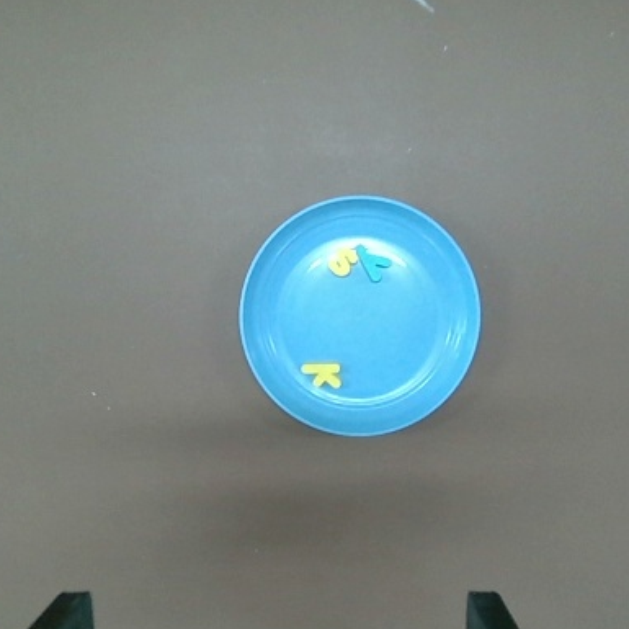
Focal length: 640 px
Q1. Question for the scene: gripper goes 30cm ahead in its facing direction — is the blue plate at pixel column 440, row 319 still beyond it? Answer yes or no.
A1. Yes

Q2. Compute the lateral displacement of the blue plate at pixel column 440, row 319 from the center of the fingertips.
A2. Right by 11.0cm

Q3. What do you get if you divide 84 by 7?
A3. 84 divided by 7 is 12.

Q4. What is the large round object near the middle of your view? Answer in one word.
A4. Plate

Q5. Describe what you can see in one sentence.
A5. A round blue plate holding two yellow letter-like pieces and one teal one sits on a plain brownish-grey surface, with two dark gripper tips at the bottom edge.

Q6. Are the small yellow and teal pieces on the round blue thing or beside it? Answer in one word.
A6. On

